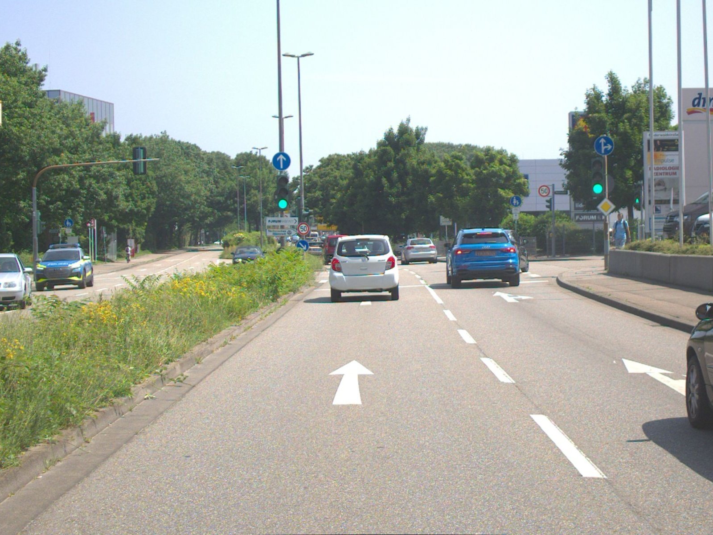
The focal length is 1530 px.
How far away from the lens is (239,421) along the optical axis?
12.5 metres

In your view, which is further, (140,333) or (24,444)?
(140,333)

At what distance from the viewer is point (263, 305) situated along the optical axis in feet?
92.1

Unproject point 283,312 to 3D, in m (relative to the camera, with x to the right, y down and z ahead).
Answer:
(-1.46, 0.88, 30.35)

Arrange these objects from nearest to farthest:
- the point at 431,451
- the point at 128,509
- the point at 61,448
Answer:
1. the point at 128,509
2. the point at 61,448
3. the point at 431,451

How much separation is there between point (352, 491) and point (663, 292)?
25.5m

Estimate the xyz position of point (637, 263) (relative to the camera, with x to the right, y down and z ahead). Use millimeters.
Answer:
(7871, -111, 42764)

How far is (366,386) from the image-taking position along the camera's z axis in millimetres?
15448

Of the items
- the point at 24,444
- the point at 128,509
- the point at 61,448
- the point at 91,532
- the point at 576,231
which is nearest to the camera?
the point at 91,532

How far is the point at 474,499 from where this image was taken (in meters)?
8.99

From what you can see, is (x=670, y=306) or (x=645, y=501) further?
(x=670, y=306)

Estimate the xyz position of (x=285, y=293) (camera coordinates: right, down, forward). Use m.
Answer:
(-1.54, 0.55, 33.14)

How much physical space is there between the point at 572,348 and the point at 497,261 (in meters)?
20.3

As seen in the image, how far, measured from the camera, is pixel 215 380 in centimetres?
1628

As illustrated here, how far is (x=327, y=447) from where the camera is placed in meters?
11.0

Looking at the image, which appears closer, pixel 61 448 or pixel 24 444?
pixel 24 444

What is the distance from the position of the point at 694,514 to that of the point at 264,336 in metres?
15.5

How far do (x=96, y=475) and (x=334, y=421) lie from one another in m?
3.11

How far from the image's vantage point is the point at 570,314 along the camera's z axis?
28.5 meters

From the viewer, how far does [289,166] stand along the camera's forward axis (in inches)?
1921

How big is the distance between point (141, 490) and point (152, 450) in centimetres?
166

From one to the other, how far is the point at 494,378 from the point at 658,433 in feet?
14.9

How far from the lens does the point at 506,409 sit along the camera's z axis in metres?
13.4
